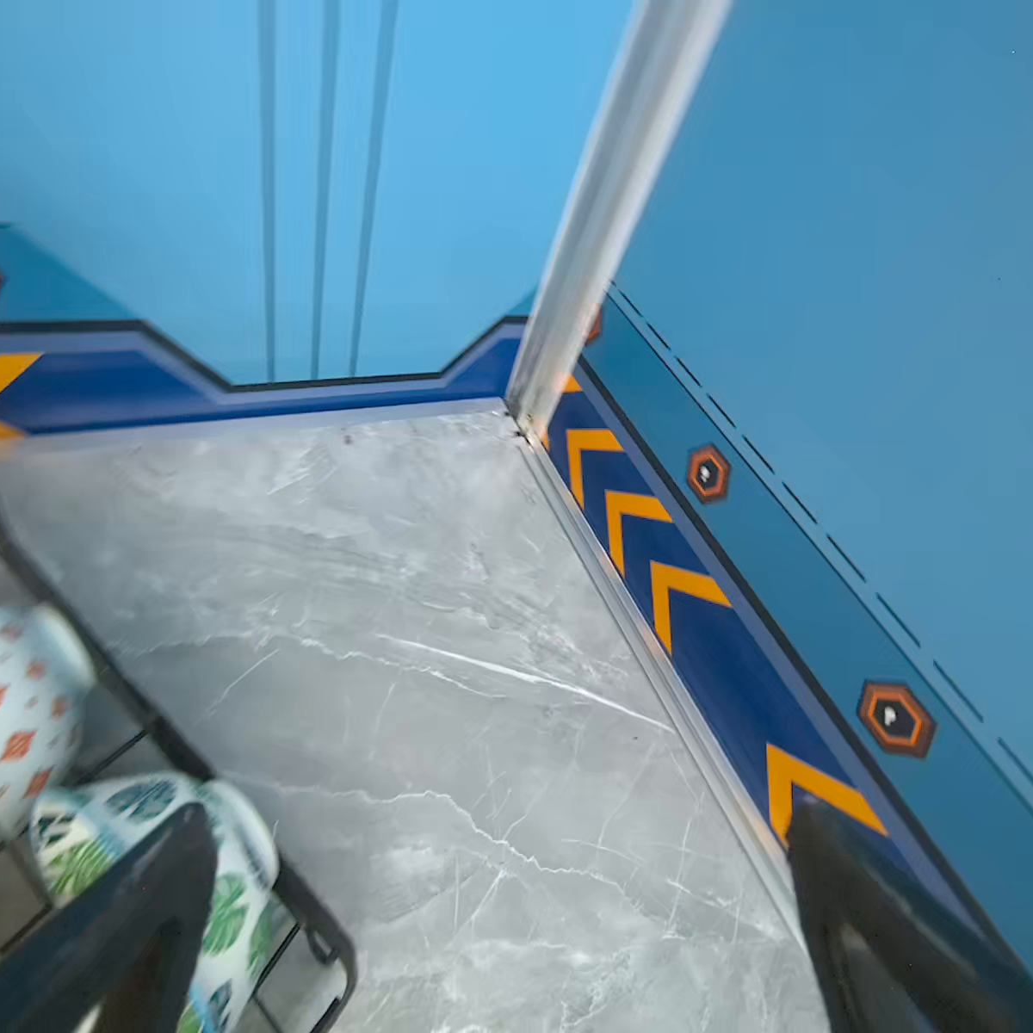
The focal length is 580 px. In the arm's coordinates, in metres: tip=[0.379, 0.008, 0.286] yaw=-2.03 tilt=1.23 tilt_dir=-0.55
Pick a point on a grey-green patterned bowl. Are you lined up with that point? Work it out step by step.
Grey-green patterned bowl: at (92, 819)
Going straight down, the gripper lands at: (368, 1001)
Gap right in the picture: about -0.113 m
Gap up in the picture: about 0.035 m
Picture right, in the arm's axes = (cos(yaw), sin(yaw)) = (cos(-2.03), sin(-2.03)) = (-0.443, -0.896)
Picture up, in the arm's axes = (-sin(yaw), cos(yaw)) = (0.896, -0.443)
Move = gap right * picture right + gap up * picture up = -0.113 * (-0.443, -0.896) + 0.035 * (0.896, -0.443) = (0.081, 0.086) m
Goal = tip + move = (0.379, 0.008) + (0.081, 0.086) = (0.460, 0.094) m
Distance to move = sqrt(0.081^2 + 0.086^2) = 0.118 m
Lined up (within 0.02 m)? 0.118 >= 0.02, so no
